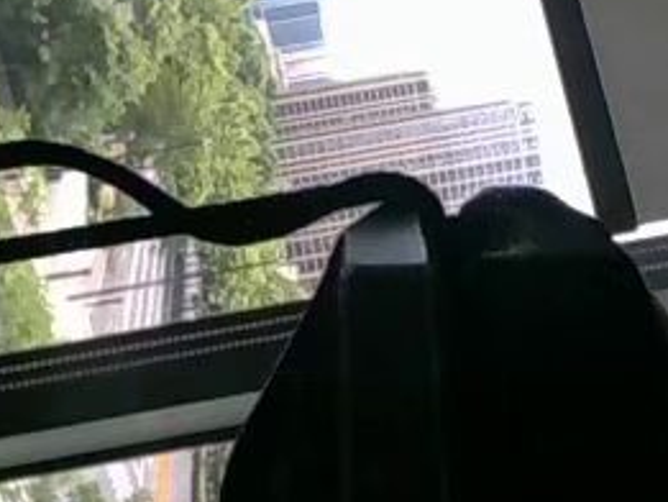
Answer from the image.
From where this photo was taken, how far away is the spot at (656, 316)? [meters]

approximately 0.071 meters

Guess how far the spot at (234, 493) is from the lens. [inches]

approximately 2.7 inches

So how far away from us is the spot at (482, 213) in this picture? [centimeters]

approximately 8.7 centimeters

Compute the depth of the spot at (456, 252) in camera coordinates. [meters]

approximately 0.082 meters

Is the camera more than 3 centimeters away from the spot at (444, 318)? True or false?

true

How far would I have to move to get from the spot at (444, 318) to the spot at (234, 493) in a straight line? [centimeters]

approximately 1.9 centimeters

